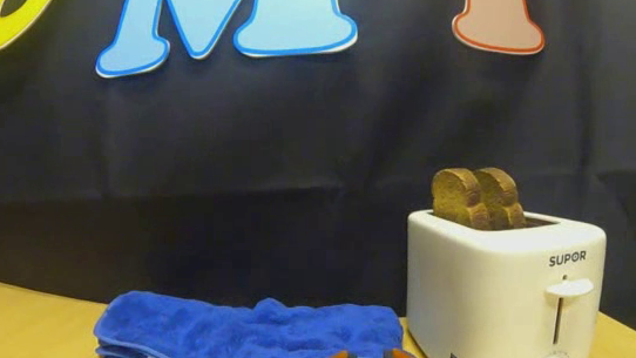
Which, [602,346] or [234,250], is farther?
[234,250]

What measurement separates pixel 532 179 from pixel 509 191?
0.620 ft

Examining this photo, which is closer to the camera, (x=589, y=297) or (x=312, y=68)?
(x=589, y=297)

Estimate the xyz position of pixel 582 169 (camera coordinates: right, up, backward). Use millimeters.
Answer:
(380, 20, -445)

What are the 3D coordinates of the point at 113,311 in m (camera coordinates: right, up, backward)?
(-0.232, -0.161, -0.348)

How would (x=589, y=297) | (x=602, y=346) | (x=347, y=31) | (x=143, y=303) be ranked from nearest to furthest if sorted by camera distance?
(x=589, y=297), (x=602, y=346), (x=143, y=303), (x=347, y=31)

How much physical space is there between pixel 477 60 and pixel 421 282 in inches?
13.08

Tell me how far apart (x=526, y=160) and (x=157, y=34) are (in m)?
0.525

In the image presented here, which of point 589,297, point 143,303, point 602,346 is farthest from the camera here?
point 143,303

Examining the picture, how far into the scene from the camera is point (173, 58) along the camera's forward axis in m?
0.427

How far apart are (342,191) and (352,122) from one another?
9.4cm

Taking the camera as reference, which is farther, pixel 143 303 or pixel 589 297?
pixel 143 303

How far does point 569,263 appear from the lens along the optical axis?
209 mm

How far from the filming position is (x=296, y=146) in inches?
17.14

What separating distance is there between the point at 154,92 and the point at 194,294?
29.2cm

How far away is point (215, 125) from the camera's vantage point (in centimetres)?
43.1

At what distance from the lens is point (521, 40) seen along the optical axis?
17.65 inches

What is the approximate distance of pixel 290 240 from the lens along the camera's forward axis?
442mm

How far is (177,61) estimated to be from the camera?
428 mm

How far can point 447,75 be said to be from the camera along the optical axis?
0.444 m

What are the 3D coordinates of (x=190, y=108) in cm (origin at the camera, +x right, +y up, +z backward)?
(-15.5, 9.6, -43.0)

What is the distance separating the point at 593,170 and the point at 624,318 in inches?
10.44

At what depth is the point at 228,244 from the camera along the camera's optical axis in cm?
44.1
